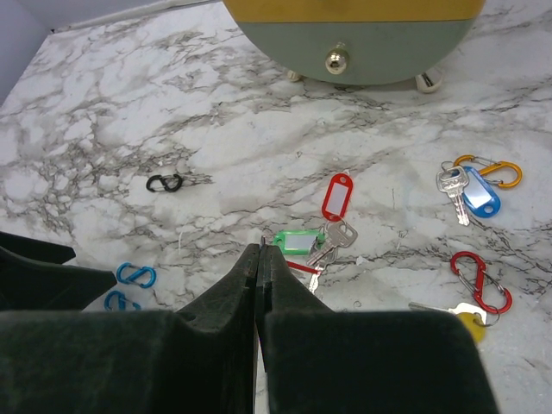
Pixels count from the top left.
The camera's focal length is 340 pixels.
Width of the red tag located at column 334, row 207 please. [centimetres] Approximately 2.3 cm.
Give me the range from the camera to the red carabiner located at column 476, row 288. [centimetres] Approximately 24.7 cm.
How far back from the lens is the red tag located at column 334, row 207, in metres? Approximately 0.317 m.
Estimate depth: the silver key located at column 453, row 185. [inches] Approximately 11.4 in.
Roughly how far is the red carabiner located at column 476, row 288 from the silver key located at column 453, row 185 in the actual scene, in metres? Approximately 0.090 m.
